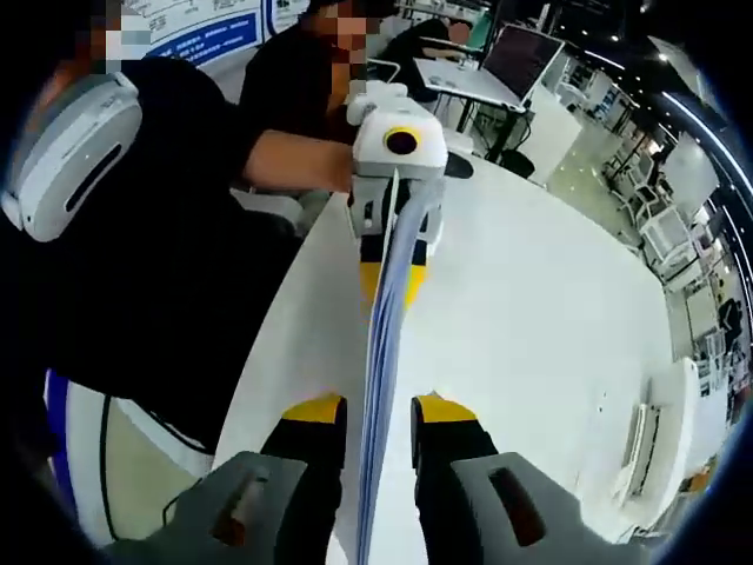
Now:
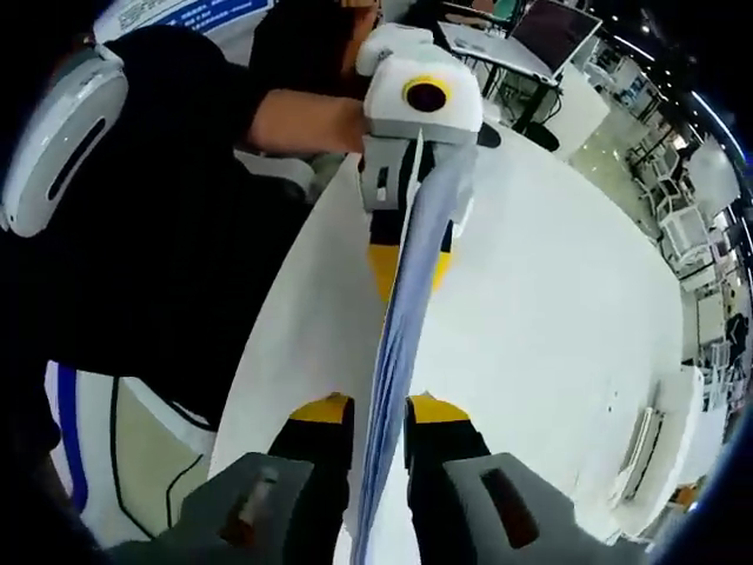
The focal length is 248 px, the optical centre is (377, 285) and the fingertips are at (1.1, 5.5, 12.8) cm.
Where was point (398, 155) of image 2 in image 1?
[380, 191]
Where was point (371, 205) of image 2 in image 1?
[360, 231]
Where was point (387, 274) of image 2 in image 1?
[373, 283]
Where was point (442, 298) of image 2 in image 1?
[422, 311]
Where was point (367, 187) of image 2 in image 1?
[356, 218]
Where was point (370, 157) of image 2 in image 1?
[357, 193]
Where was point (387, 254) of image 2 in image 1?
[374, 269]
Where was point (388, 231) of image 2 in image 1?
[375, 251]
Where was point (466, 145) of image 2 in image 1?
[431, 180]
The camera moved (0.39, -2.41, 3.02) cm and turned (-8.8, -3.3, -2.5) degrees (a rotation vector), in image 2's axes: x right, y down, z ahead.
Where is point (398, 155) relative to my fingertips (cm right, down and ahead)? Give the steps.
In image 1: (380, 191)
Lens distortion: too large to triangulate
Depth ~ 15.3 cm
Right of the camera ~ 1.4 cm
Down from the camera ~ -8.9 cm
From the fingertips = (right, down, depth) - fingertips = (1.4, -8.9, 15.3) - (1.1, 5.5, 12.8) = (0.3, -14.4, 2.5) cm
Between the fingers? no
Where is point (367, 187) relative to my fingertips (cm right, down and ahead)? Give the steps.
In image 1: (356, 218)
Lens distortion: too large to triangulate
Depth ~ 15.2 cm
Right of the camera ~ -0.6 cm
Down from the camera ~ -6.3 cm
From the fingertips = (right, down, depth) - fingertips = (-0.6, -6.3, 15.2) - (1.1, 5.5, 12.8) = (-1.7, -11.8, 2.4) cm
Between the fingers? no
